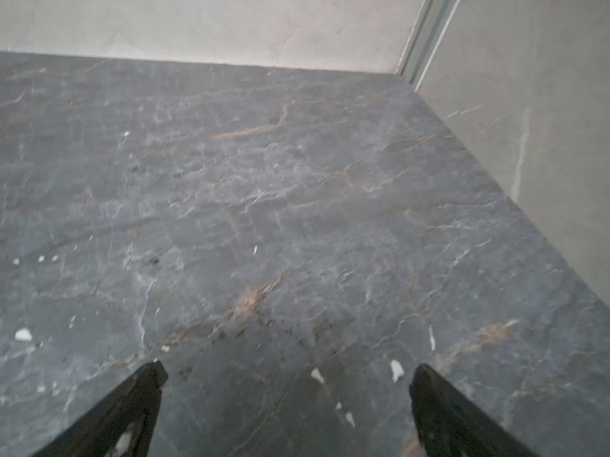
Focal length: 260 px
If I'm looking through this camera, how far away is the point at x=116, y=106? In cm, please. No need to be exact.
The depth of the point at x=116, y=106 is 26 cm.
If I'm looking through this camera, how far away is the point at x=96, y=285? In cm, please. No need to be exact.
The depth of the point at x=96, y=285 is 15 cm.
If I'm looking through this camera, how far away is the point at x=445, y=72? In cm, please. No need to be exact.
The depth of the point at x=445, y=72 is 39 cm.
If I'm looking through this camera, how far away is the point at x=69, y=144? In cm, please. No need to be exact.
The depth of the point at x=69, y=144 is 22 cm.
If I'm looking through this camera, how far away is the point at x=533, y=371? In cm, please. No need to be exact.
The depth of the point at x=533, y=371 is 17 cm.
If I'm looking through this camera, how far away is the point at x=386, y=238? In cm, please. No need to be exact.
The depth of the point at x=386, y=238 is 21 cm.
